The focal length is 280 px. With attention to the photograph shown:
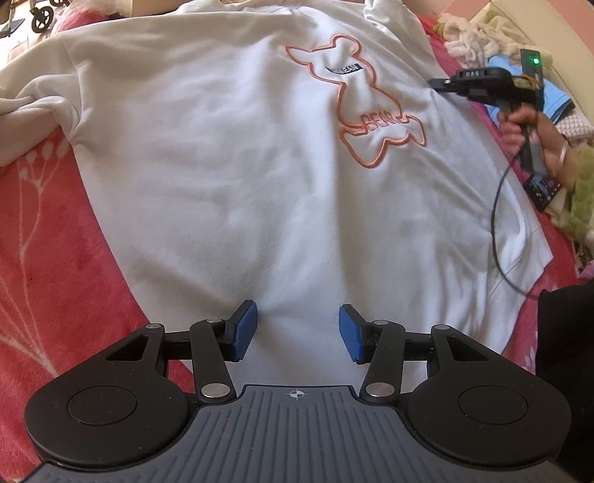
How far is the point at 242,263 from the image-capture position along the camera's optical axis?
0.512 feet

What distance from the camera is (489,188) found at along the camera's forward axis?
1.012ft

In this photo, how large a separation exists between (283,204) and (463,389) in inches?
5.69

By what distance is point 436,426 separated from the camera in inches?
1.83

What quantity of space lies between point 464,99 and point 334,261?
427 mm

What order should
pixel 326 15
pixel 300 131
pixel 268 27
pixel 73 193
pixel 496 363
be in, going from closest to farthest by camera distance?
pixel 496 363 < pixel 73 193 < pixel 300 131 < pixel 268 27 < pixel 326 15

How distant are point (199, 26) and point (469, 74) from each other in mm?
340

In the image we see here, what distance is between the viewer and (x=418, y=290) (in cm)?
20.5

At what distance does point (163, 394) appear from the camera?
5.7cm

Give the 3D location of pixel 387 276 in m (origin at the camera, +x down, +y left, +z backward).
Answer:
(0.024, -0.063, -0.193)

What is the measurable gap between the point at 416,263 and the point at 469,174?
177 mm

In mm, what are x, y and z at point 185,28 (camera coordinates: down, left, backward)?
(-196, 104, -181)

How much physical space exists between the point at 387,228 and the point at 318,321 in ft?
0.304

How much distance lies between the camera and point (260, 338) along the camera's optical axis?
0.148m

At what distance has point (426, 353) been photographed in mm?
87

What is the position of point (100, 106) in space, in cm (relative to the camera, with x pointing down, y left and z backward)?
(-9.5, 13.8, -13.9)

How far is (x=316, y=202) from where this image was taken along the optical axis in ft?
0.598

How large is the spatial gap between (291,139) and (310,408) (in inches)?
7.04

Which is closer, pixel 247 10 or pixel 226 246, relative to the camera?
pixel 226 246

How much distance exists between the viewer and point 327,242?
176 millimetres

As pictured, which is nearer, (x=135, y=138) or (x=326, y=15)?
(x=135, y=138)

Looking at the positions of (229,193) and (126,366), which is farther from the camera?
(229,193)

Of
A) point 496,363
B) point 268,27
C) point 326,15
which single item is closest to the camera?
point 496,363
